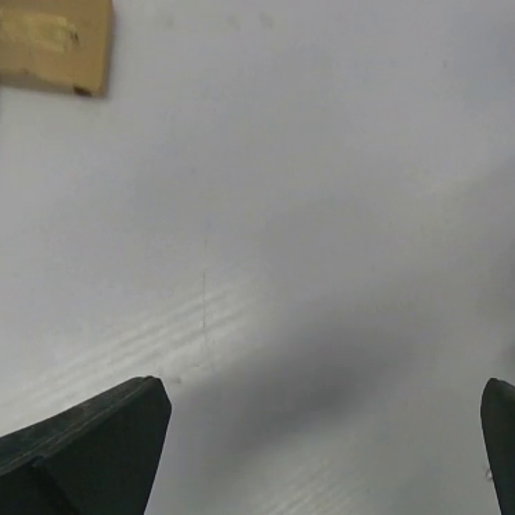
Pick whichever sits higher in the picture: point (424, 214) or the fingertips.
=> In the picture, point (424, 214) appears higher than the fingertips.
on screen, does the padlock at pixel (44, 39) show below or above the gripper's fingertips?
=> The padlock at pixel (44, 39) appears above the gripper's fingertips in the picture.
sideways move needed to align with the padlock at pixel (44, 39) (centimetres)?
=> From here, 12.3 centimetres left.
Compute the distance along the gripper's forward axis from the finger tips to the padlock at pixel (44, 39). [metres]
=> Approx. 0.158 metres.
